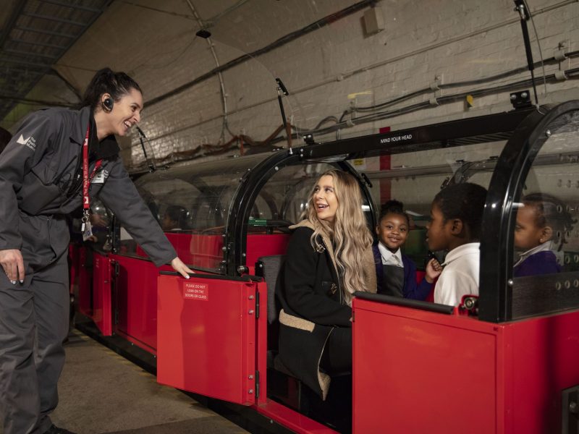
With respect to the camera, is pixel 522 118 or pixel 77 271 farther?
pixel 77 271

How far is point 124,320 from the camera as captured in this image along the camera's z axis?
13.5ft

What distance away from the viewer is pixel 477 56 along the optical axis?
12.6 ft

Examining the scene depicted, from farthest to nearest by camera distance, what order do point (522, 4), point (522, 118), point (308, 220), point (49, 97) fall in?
point (49, 97)
point (308, 220)
point (522, 4)
point (522, 118)

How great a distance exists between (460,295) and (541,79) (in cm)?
197

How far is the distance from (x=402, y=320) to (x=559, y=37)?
2.75 m

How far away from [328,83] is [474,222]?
11.5 feet

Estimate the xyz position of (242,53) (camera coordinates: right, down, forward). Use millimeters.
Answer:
(-562, -1945, 5797)

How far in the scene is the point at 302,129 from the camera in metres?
4.62

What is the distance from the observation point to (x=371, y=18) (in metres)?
4.45

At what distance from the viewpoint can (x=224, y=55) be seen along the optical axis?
6.07 m

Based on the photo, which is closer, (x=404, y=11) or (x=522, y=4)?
(x=522, y=4)

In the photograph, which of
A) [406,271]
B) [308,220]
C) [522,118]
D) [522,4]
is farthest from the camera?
[406,271]

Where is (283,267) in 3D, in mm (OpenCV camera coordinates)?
(-34, 277, 2689)

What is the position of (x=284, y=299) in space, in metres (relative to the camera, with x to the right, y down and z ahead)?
(-0.02, 0.42, 2.50)

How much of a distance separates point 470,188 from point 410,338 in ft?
2.03

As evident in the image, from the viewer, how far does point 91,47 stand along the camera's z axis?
6.93 metres

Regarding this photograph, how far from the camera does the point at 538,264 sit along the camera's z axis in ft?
5.59

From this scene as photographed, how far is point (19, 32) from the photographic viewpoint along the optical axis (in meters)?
6.49

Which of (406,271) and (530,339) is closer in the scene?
(530,339)

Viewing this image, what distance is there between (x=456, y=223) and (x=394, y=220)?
4.27 ft

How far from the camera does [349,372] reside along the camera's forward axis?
7.92ft

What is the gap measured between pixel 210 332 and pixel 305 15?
338cm
